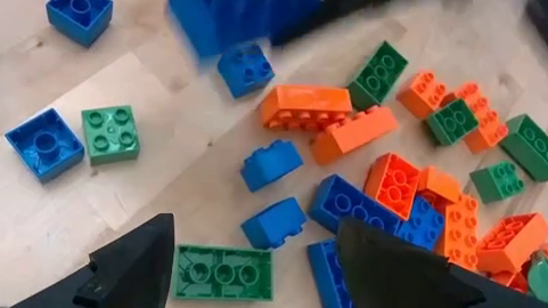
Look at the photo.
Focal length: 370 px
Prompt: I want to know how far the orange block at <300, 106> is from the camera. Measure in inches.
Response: 10.9

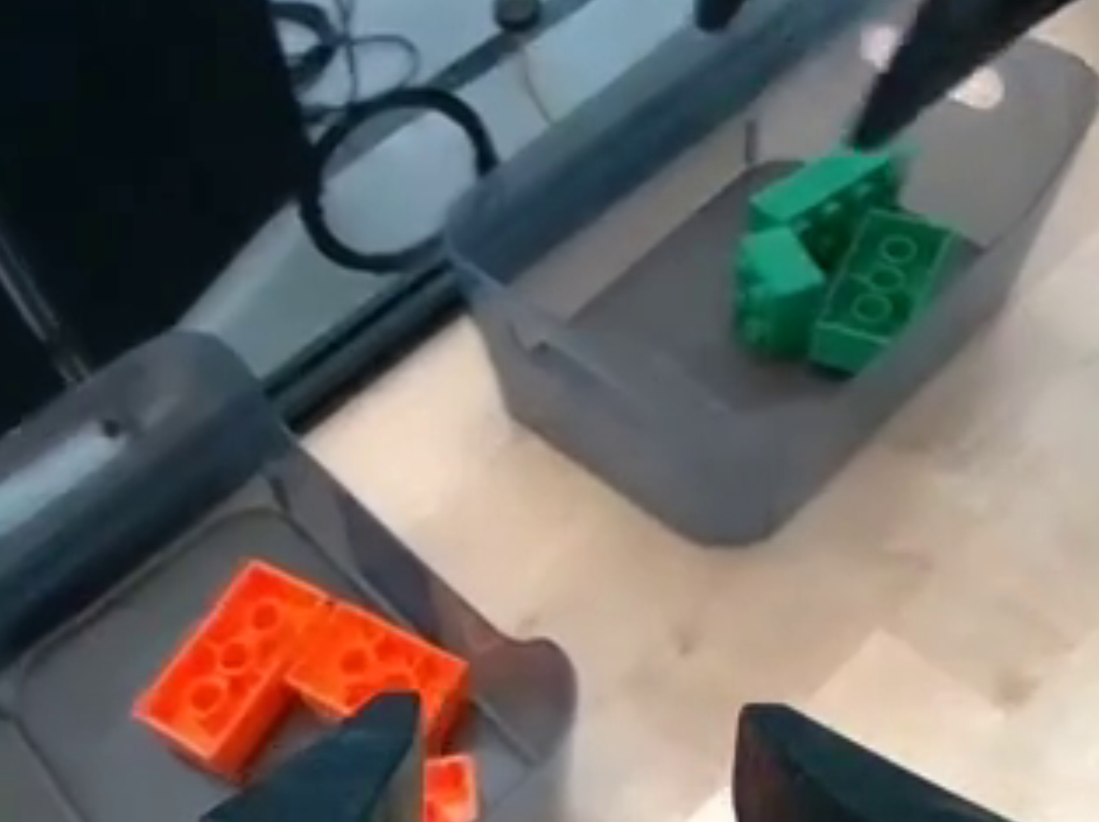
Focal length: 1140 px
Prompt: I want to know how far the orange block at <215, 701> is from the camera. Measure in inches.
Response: 13.8

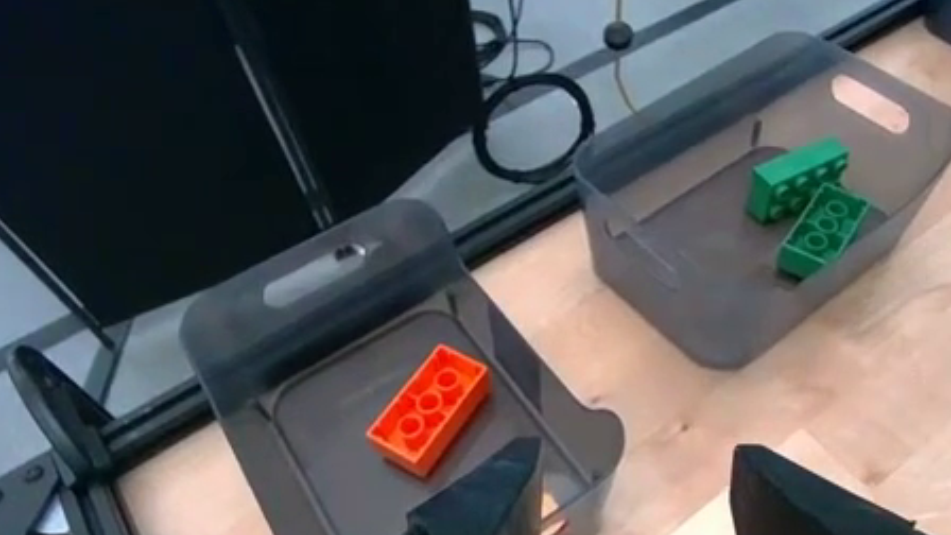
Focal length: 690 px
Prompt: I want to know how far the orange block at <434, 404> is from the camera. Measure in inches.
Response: 14.4

